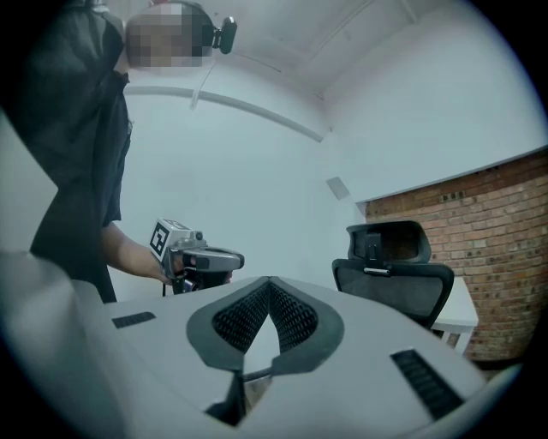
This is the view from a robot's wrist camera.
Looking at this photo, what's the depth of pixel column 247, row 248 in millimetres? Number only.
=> 767
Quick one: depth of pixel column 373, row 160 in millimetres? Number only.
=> 947
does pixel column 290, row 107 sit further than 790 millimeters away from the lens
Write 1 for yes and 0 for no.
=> 1
